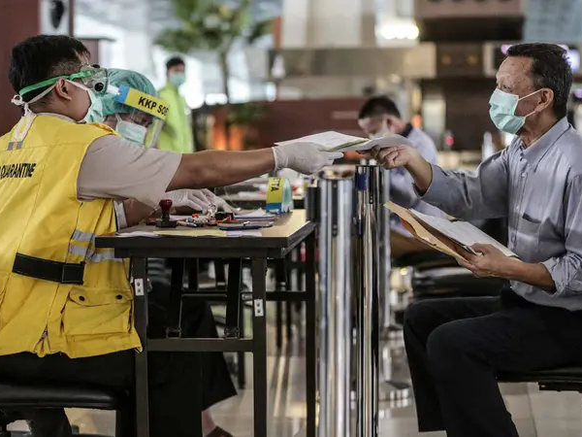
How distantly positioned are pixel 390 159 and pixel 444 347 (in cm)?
55

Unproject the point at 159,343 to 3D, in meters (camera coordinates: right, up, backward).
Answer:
(-0.31, -0.29, -2.32)

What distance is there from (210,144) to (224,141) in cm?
52

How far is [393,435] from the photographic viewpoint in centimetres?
363

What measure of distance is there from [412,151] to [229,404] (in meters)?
1.70

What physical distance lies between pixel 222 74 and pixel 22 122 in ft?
42.3

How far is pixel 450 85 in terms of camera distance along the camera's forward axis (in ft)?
44.7

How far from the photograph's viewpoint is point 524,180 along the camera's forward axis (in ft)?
8.94

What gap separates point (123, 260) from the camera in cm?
237

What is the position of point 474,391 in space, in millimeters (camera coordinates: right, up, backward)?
(468, -441, -2503)

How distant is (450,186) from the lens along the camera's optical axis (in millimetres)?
2921

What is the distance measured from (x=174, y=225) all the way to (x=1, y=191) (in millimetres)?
425

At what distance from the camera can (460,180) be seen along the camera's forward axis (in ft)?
9.65

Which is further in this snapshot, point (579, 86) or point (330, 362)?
point (579, 86)

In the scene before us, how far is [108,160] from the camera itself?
227 cm

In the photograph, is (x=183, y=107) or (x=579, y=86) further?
(x=579, y=86)

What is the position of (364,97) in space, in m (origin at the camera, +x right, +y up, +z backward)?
(0.99, 1.64, -13.36)

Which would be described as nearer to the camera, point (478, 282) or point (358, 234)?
point (358, 234)

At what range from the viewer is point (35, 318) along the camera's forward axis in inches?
89.0

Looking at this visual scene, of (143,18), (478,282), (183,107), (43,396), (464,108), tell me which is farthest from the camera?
(143,18)

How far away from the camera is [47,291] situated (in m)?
2.27

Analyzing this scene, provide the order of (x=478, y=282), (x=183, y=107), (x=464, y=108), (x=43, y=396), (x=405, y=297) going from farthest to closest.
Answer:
1. (x=464, y=108)
2. (x=183, y=107)
3. (x=405, y=297)
4. (x=478, y=282)
5. (x=43, y=396)

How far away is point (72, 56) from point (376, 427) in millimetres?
1248
